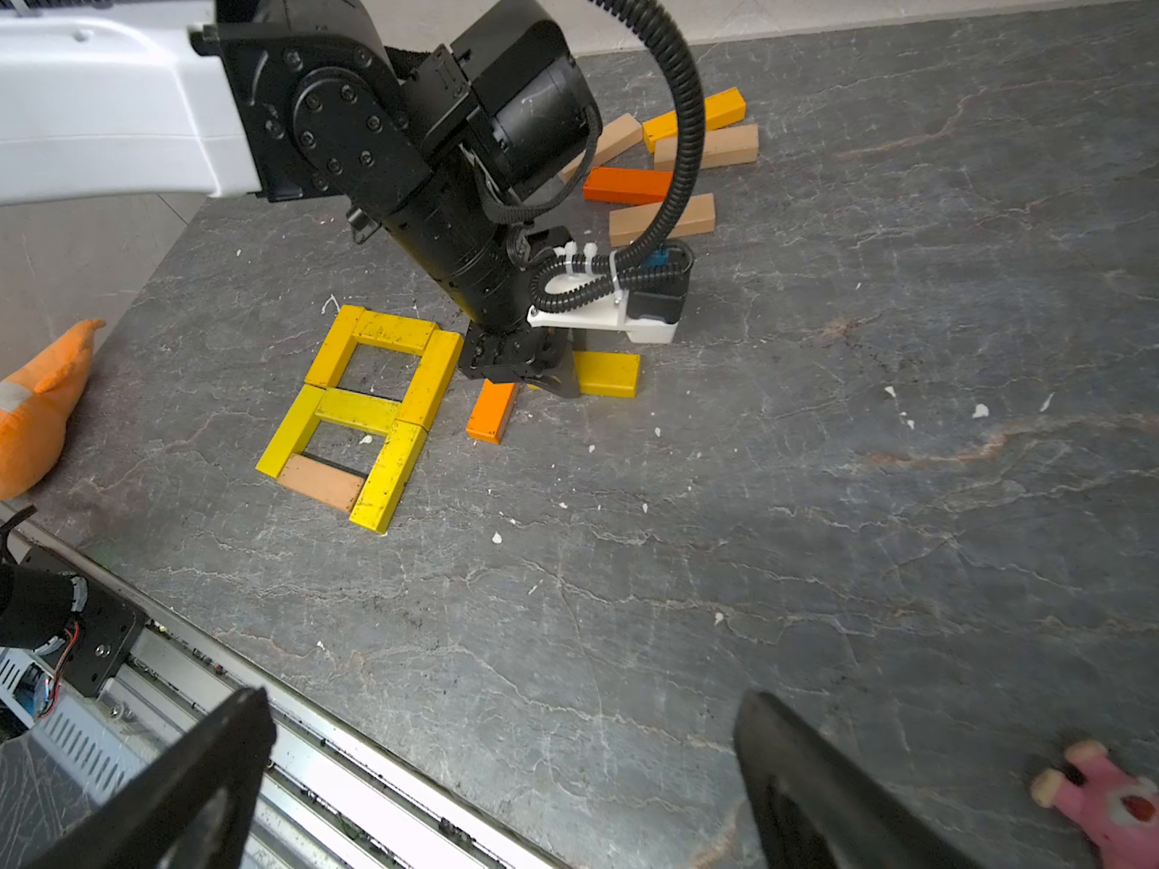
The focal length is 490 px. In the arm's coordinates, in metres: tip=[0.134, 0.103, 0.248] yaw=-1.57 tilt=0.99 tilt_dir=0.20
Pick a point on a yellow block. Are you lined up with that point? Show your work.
Yellow block: at (607, 375)
Spot straight below the gripper: (623, 715)
Gap right in the picture ≈ 0.011 m (measured parallel to the ground, though from here the point appears left of the landing spot)
Gap up in the picture ≈ 0.220 m
Picture right, in the arm's axes = (cos(yaw), sin(yaw)) = (cos(-1.57), sin(-1.57)) = (0.001, -1.000)
Picture up, in the arm's axes = (-sin(yaw), cos(yaw)) = (1.000, 0.001)
Move = gap right × picture right + gap up × picture up = 0.011 × (0.001, -1.000) + 0.220 × (1.000, 0.001) = (0.220, -0.011) m
Goal = tip + move = (0.134, 0.103) + (0.220, -0.011) = (0.354, 0.092) m
Length of the move = √(0.220² + (-0.011)²) = 0.220 m
Lined up (within 0.02 m)? 0.220 ≥ 0.02, so no
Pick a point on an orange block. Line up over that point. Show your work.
Orange block: at (490, 410)
Spot straight below the gripper: (623, 715)
Gap right in the picture ≈ -0.086 m
Gap up in the picture ≈ 0.207 m
Picture right, in the arm's axes = (cos(yaw), sin(yaw)) = (cos(-1.57), sin(-1.57)) = (0.001, -1.000)
Picture up, in the arm's axes = (-sin(yaw), cos(yaw)) = (1.000, 0.001)
Move = gap right × picture right + gap up × picture up = -0.086 × (0.001, -1.000) + 0.207 × (1.000, 0.001) = (0.207, 0.086) m
Goal = tip + move = (0.134, 0.103) + (0.207, 0.086) = (0.341, 0.189) m
Length of the move = √(0.207² + 0.086²) = 0.224 m
Lined up already (within 0.02 m)? 0.224 ≥ 0.02, so no
